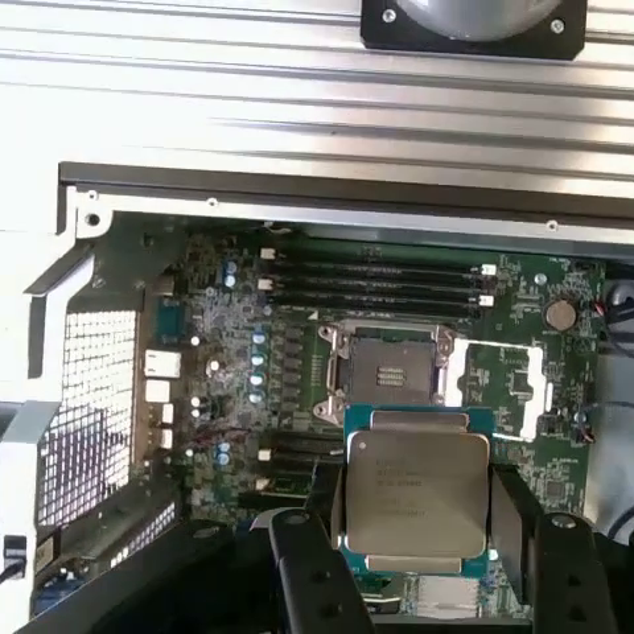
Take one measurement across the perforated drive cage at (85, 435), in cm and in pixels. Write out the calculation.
Physical span ≈ 10.9 cm
Edge pixels: (83, 513), (90, 312)
Span in pixels = √((90 − 83)² + (513 − 312)²) = 201 px
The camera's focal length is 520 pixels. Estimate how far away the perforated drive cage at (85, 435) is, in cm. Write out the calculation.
Depth = focal length × physical span / span in pixels = 520 × 10.9 / 201 = 28.2 cm
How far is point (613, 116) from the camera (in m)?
0.21
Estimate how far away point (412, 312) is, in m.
0.36
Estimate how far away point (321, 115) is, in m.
0.21
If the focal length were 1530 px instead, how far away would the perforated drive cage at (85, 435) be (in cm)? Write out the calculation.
Depth = focal length × physical span / span in pixels = 1530 × 10.9 / 201 = 83.0 cm
